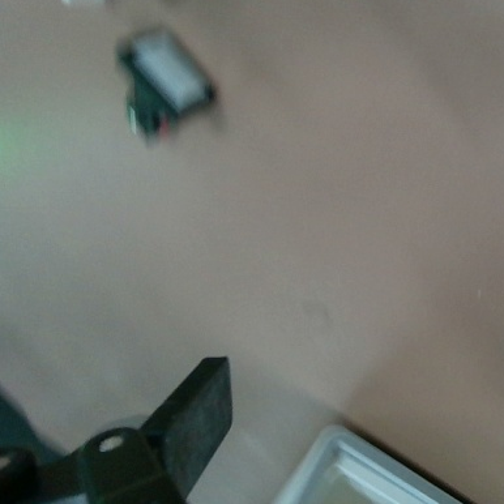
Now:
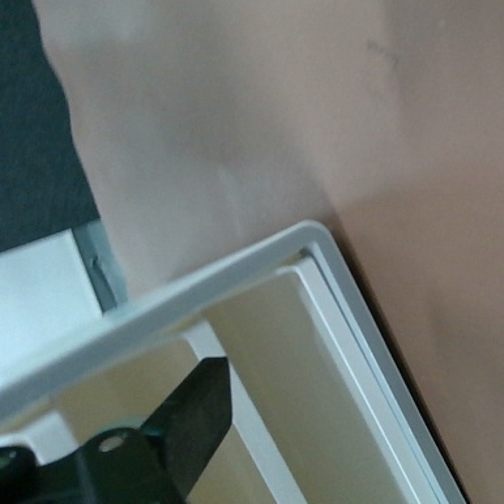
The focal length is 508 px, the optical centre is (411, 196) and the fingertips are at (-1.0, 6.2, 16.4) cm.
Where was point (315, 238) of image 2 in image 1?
[336, 437]
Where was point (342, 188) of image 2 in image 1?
[334, 394]
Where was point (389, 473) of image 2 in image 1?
out of view
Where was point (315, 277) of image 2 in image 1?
[353, 465]
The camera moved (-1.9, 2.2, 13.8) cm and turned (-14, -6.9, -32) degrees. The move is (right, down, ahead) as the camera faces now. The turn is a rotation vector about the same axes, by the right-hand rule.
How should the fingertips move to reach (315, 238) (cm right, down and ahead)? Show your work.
Match in image 1: (336, 437)
Lens distortion: small, but the point shifts too little to triangulate reliably
Depth ~ 28.7 cm
Right of the camera = (x - centre x) * depth / focal length = (315 - 411) * 28.7 / 508 = -5.4 cm
Down from the camera = (y - centre y) * depth / focal length = (238 - 196) * 28.7 / 508 = 2.4 cm
From the fingertips = (right, down, depth) - fingertips = (-5.4, 2.4, 28.7) - (-1.0, 6.2, 16.4) = (-4.4, -3.8, 12.3) cm
Between the fingers? no
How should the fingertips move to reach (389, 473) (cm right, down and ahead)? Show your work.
Match in image 1: out of view, so can't triangulate
Depth ~ 29.5 cm
Right of the camera ~ -1.3 cm
Down from the camera ~ 16.3 cm
From the fingertips = (right, down, depth) - fingertips = (-1.3, 16.3, 29.5) - (-1.0, 6.2, 16.4) = (-0.3, 10.1, 13.1) cm
Between the fingers? no
